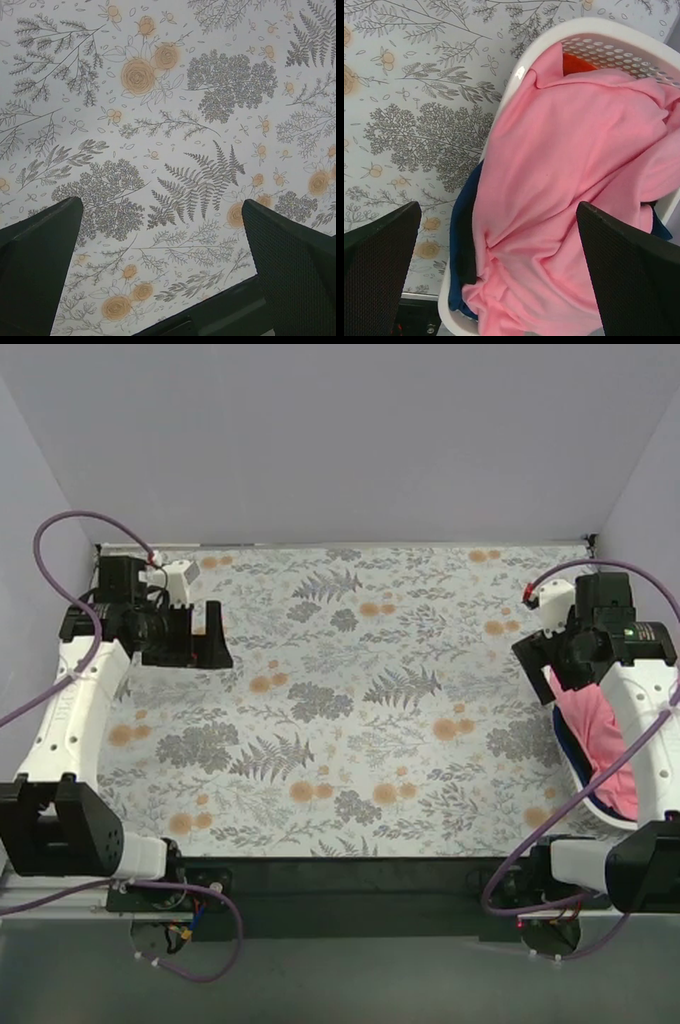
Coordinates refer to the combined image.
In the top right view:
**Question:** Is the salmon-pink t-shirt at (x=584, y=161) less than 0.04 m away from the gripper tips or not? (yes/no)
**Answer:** No

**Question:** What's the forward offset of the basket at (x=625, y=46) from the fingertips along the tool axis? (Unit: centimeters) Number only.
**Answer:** 15.7

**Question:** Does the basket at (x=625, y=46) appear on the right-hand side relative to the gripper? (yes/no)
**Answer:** Yes

